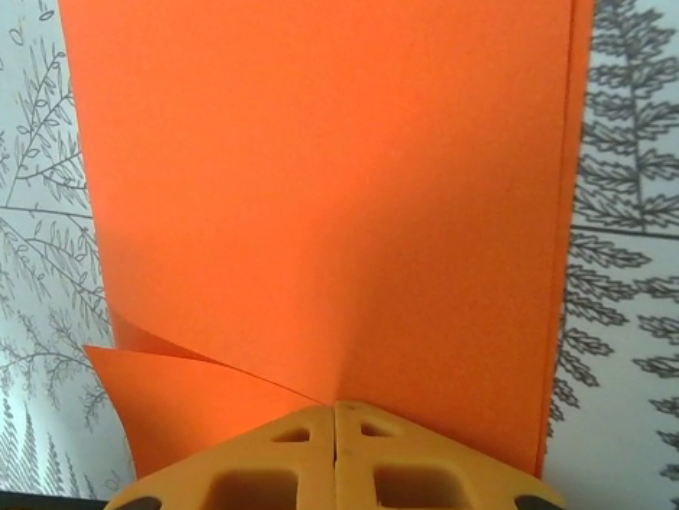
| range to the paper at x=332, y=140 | 8.0 cm |
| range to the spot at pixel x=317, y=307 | 9.2 cm |
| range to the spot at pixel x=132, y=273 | 12.9 cm |
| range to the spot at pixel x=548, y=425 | 7.1 cm |
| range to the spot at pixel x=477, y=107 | 6.5 cm |
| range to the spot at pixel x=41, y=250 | 16.3 cm |
